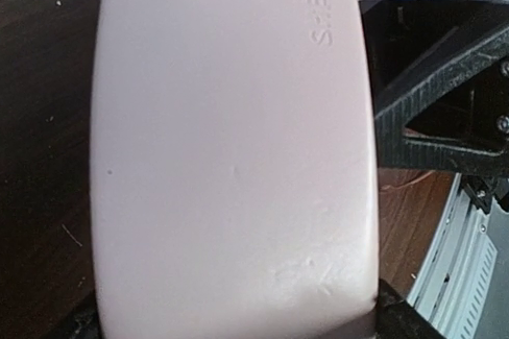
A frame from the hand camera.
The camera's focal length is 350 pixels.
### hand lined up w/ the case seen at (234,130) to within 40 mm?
No.

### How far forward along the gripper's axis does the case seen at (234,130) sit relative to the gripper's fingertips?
6 mm.

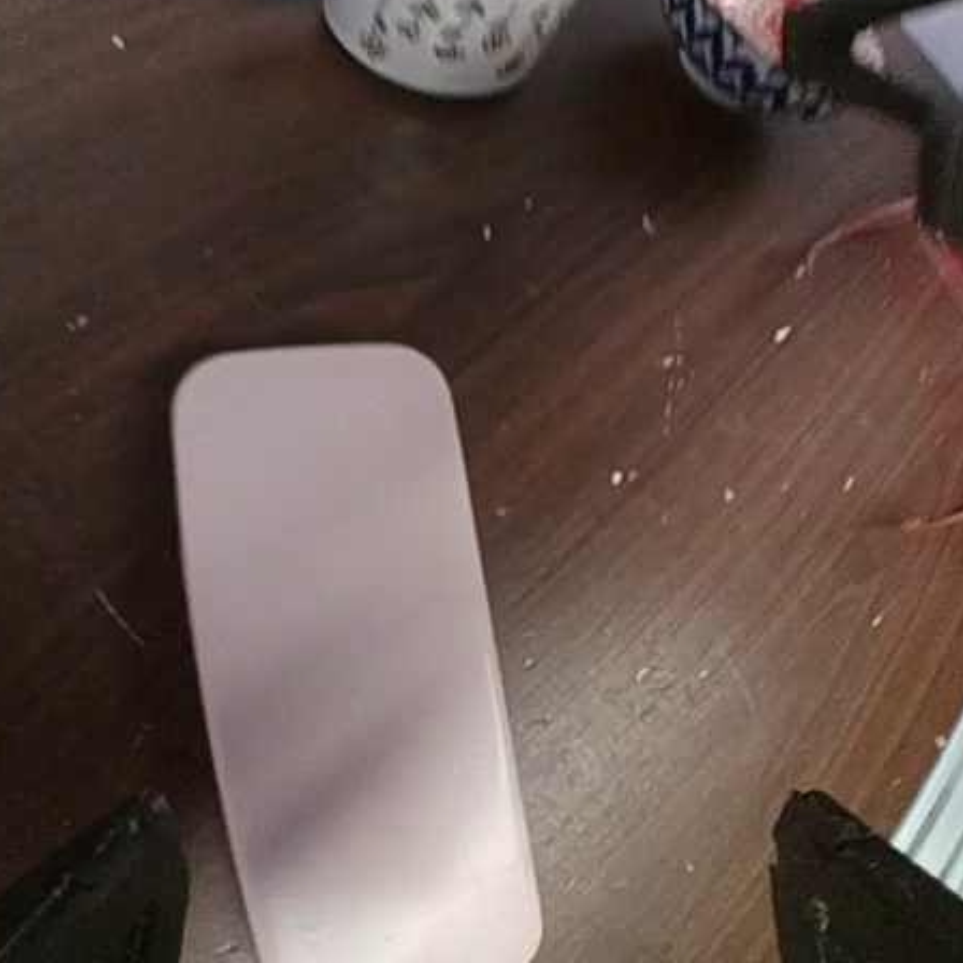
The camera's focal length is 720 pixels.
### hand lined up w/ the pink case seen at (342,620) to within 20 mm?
No.

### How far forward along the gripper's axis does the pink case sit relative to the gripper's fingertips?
65 mm.

